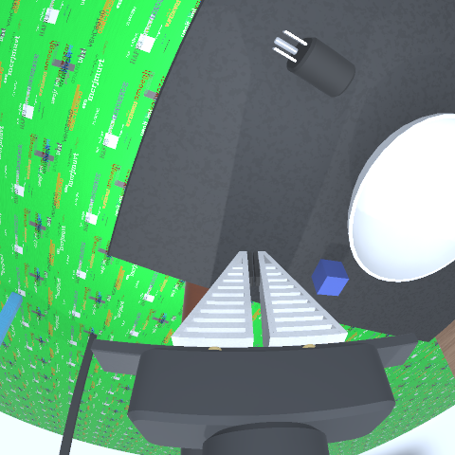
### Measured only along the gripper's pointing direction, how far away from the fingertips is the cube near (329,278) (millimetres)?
about 67 millimetres

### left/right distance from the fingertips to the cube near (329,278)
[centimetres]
right: 8 centimetres

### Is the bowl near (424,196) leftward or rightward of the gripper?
right

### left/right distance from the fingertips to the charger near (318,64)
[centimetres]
right: 4 centimetres

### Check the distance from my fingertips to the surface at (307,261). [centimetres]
about 13 centimetres

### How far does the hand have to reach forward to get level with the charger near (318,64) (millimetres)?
about 43 millimetres

